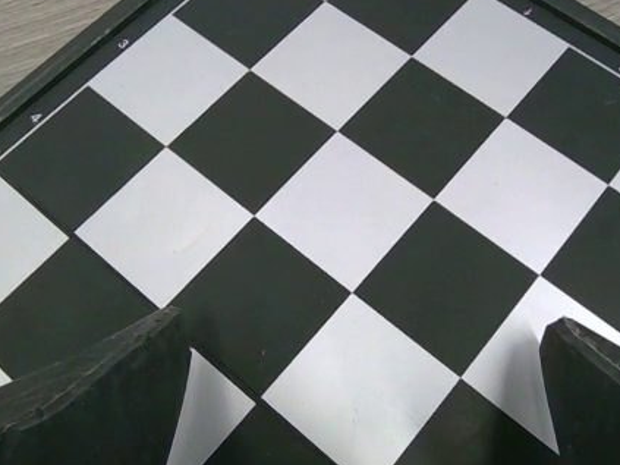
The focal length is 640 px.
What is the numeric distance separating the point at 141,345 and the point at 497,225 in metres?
0.100

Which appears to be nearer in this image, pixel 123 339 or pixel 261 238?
pixel 123 339

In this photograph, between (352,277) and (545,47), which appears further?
(545,47)

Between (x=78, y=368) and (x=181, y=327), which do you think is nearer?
(x=78, y=368)

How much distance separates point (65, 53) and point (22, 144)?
3.3 centimetres

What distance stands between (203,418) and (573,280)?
10.2 cm

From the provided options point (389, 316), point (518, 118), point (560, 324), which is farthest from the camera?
point (518, 118)

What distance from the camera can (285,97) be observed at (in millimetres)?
196

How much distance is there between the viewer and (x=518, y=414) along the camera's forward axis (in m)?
0.150

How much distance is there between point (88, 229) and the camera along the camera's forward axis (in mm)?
183

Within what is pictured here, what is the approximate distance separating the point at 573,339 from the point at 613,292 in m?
0.050

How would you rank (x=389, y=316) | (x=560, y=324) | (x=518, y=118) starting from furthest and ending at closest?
1. (x=518, y=118)
2. (x=389, y=316)
3. (x=560, y=324)

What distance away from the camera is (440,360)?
0.158 meters

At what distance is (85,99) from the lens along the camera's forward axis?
0.666 feet

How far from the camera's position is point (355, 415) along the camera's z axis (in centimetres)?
15.4

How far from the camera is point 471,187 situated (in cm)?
17.8

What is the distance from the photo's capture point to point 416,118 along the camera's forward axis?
0.189m

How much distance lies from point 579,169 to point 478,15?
63 mm

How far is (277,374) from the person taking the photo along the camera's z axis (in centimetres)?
16.1

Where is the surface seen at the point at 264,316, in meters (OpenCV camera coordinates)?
(-0.011, 0.022, 0.168)

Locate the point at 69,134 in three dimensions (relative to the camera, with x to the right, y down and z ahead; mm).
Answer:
(-71, -29, 198)

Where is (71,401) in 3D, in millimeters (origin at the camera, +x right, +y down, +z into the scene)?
(-35, 25, 96)
